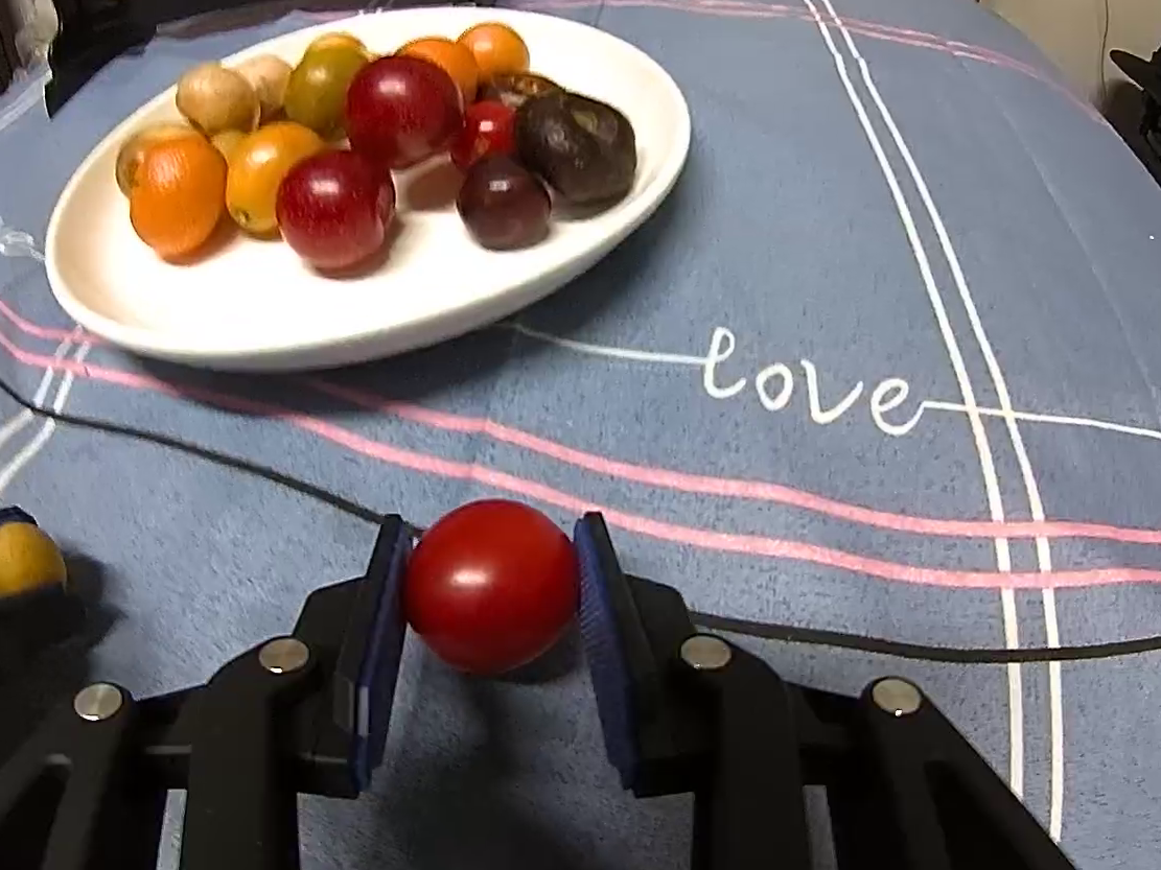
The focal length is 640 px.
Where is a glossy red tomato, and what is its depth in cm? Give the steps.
Pixel: (491, 577)
Endpoints: (431, 647), (554, 524)
Apparent size = sqrt((554 - 431)^2 + (647 - 524)^2) = 174 px
Real size ≈ 3.1 cm
Distance from the camera = focal length * real size / apparent size = 640 * 3.1 / 174 = 11.4 cm
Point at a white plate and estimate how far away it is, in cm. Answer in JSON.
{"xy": [253, 308], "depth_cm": 20.4}
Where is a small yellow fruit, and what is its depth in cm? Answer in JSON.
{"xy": [21, 558], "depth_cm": 12.1}
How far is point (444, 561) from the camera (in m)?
0.107
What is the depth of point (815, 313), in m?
0.180
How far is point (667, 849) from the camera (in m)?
0.099
